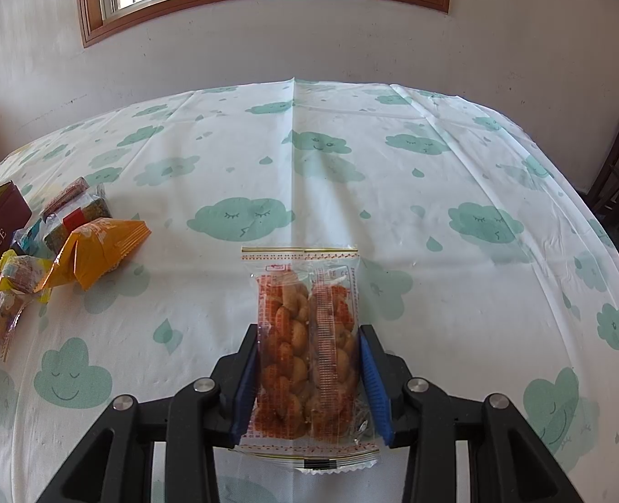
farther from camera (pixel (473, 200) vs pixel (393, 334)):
pixel (473, 200)
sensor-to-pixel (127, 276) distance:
5.9 inches
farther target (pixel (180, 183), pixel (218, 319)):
pixel (180, 183)
